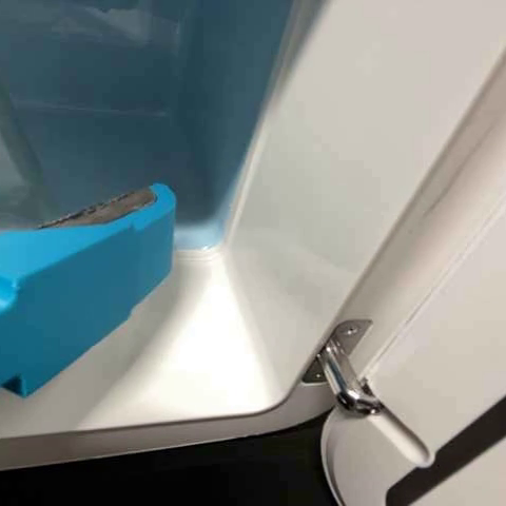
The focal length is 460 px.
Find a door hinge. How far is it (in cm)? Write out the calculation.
Pixel: (332, 368)
Endpoints: (334, 329), (345, 408)
Apparent size = √((345 − 334)² + (408 − 329)²) = 80 px
Actual size ≈ 2.5 cm
Distance from the camera = focal length × actual size / apparent size = 460 × 2.5 / 80 = 14.4 cm
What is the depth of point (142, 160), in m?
0.25
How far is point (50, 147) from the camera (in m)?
0.24
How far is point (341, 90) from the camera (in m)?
0.13
